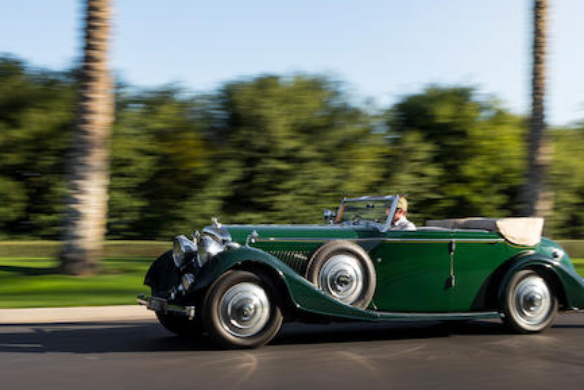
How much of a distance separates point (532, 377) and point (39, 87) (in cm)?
1799

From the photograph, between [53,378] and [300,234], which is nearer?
[53,378]

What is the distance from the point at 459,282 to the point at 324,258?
1.61 meters

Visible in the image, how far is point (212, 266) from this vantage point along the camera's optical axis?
25.9 feet

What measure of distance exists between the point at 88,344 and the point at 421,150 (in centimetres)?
1731

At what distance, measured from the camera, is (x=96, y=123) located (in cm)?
1359

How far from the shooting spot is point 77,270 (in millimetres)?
13450

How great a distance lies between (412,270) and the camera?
8.76m

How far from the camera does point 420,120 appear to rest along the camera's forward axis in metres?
26.0

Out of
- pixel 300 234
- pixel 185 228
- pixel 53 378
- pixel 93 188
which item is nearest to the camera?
pixel 53 378

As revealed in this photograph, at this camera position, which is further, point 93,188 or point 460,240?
point 93,188

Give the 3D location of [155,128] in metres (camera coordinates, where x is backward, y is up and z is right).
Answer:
(-22.28, 1.75, -3.60)

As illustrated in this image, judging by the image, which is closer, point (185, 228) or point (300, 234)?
point (300, 234)

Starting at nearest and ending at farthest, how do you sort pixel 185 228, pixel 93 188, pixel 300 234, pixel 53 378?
1. pixel 53 378
2. pixel 300 234
3. pixel 93 188
4. pixel 185 228

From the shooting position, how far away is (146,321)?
1037cm

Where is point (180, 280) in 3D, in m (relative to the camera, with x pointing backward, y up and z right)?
(-8.26, -0.83, -1.09)

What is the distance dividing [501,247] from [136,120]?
1451cm

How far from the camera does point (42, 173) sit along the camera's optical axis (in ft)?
70.9

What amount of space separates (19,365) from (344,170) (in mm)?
16556

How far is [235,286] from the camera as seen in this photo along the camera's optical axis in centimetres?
795

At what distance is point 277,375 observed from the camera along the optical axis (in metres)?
6.82

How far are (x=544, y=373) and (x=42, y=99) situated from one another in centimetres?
1743

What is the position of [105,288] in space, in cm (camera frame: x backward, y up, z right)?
(-1268, -139, -278)
